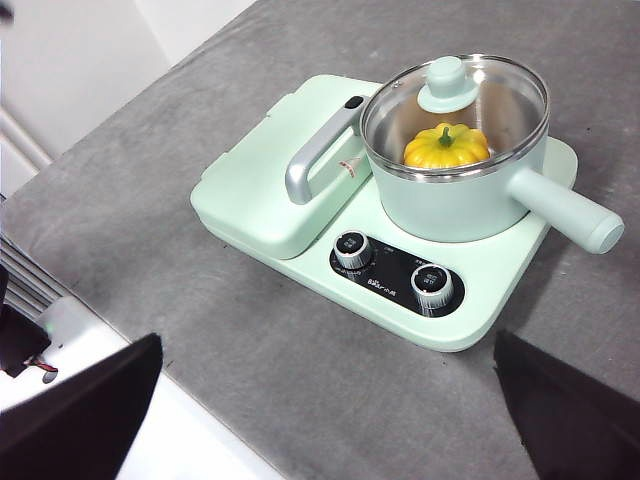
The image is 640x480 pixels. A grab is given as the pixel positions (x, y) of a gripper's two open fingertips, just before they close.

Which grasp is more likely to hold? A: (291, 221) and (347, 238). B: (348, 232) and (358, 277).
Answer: B

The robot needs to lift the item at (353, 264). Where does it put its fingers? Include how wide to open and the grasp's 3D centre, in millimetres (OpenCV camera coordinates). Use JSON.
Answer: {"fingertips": [[328, 238], [388, 264]], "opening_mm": 72, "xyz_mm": [28, 12, 430]}

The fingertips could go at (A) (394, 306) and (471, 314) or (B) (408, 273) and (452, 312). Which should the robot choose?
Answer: B

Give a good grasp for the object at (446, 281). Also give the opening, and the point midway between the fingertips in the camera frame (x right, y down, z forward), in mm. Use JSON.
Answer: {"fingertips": [[400, 294], [465, 284]], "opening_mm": 54, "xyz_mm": [88, 43, 381]}

